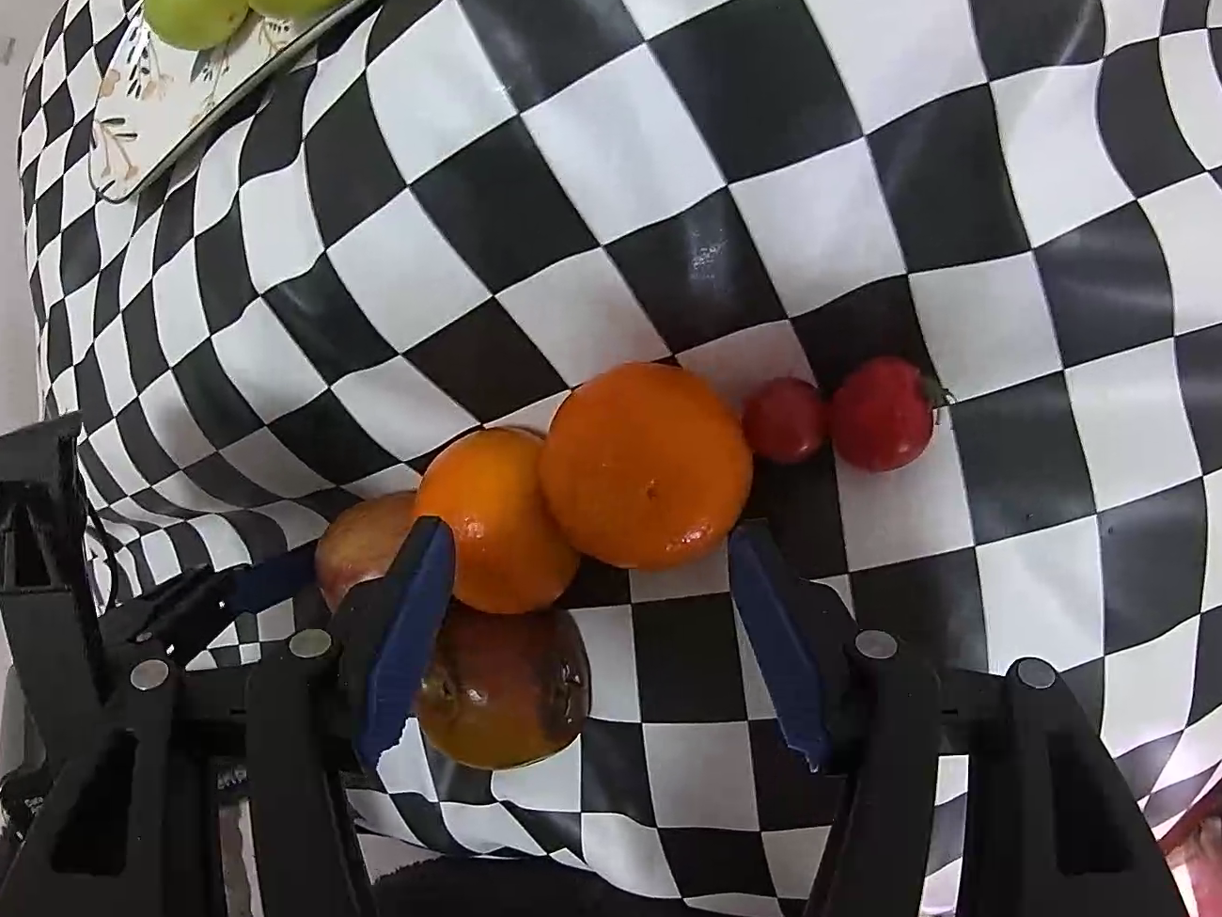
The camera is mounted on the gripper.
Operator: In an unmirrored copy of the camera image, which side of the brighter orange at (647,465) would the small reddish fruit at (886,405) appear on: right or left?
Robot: right
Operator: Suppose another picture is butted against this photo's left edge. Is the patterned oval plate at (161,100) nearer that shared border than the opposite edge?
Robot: yes
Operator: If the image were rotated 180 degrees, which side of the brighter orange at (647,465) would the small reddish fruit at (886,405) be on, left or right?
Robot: left
